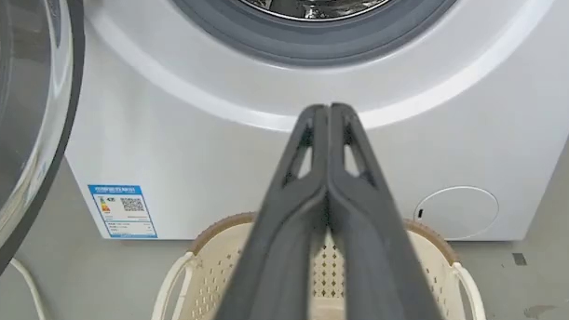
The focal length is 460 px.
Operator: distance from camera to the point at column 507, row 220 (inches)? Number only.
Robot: 24.2
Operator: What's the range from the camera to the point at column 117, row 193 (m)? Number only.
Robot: 0.630
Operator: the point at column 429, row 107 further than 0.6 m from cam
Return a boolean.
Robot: false
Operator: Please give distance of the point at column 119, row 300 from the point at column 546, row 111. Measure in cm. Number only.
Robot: 59.4
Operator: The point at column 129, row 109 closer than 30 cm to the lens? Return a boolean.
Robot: false
